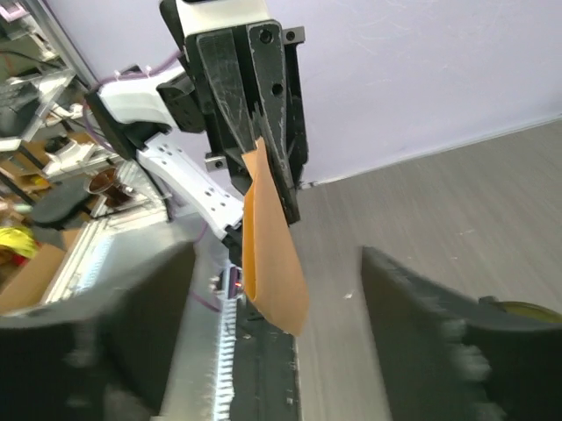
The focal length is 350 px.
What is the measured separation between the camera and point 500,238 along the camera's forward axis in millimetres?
572

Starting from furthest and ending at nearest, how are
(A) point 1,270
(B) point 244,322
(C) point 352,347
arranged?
(A) point 1,270 → (B) point 244,322 → (C) point 352,347

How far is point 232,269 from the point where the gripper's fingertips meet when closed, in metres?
0.568

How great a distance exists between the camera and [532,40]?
701 millimetres

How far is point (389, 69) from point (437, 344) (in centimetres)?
75.6

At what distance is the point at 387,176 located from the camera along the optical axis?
0.769 m

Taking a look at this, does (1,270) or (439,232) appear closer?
(439,232)

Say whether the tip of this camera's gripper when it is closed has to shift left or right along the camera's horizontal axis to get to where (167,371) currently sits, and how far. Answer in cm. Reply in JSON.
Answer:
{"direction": "left", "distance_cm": 3.7}

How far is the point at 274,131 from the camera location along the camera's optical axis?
0.204 meters

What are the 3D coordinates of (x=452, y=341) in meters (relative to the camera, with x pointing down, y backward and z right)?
(0.027, -0.069, 0.035)

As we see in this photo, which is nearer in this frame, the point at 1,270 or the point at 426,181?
the point at 426,181

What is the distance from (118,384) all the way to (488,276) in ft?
1.892

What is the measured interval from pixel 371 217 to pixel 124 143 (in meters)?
0.470

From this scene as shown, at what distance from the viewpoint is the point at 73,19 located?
61.8 cm

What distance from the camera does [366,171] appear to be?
2.639 feet

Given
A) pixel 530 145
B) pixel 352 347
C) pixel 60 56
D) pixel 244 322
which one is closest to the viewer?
pixel 352 347

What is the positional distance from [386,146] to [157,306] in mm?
828

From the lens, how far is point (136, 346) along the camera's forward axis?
9.1 cm

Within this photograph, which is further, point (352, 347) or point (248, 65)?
point (352, 347)

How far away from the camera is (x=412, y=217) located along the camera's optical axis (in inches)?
26.04

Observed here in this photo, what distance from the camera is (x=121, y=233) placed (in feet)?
3.003

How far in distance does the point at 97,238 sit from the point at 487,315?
1.026m

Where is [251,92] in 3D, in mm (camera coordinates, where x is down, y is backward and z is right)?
(-73, -213, -19)

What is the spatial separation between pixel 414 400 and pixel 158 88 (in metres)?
0.378

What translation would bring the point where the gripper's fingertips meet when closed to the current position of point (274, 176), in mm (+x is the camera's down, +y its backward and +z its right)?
(-37, -48, -2)

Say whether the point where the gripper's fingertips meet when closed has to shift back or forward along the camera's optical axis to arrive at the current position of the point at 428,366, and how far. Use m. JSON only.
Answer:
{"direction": "back", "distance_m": 0.069}

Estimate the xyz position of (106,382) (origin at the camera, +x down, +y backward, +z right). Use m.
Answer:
(0.039, -0.076, -0.039)
